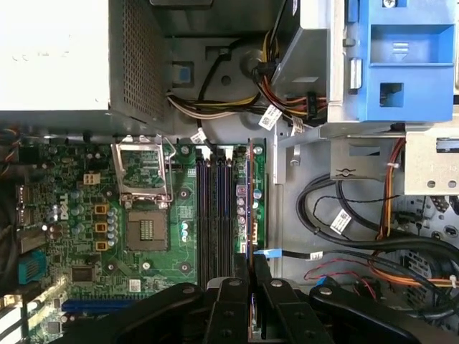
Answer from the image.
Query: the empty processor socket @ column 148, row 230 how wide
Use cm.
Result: 4.0 centimetres.
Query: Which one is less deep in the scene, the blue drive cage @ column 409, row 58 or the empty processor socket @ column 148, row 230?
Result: The blue drive cage.
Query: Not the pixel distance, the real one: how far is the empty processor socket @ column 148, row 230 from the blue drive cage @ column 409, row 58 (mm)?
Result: 252 millimetres.
